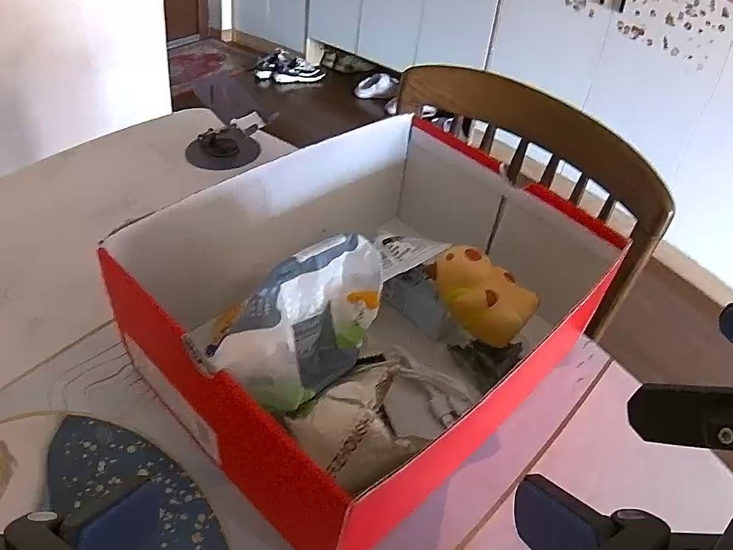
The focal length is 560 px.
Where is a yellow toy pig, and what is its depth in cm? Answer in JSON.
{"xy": [481, 294], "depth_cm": 35.1}
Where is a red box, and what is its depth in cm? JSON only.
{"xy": [188, 260], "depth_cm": 36.0}
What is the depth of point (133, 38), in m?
1.131
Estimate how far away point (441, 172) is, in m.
0.442
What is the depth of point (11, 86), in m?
0.977
